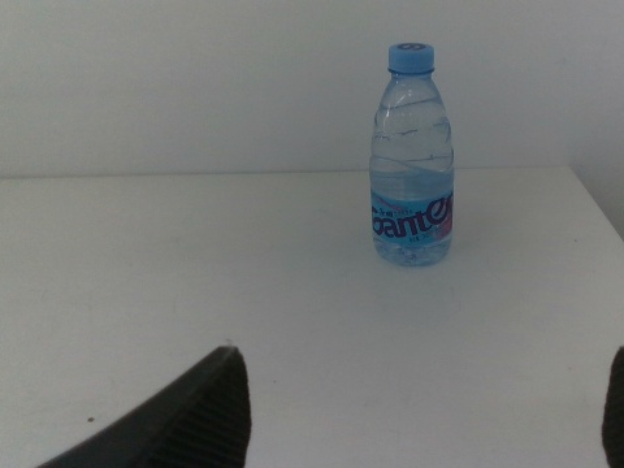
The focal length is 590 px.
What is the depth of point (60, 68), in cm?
57.7
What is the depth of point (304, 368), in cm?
36.5
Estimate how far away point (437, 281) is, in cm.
44.9
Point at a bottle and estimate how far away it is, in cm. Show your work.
Position in the image: (412, 154)
Endpoints: (411, 43), (411, 265)
Size in pixels = 265 - 43 = 222 px
Real size ≈ 16.5 cm
Distance = focal length × real size / size in pixels = 590 × 16.5 / 222 = 43.9 cm
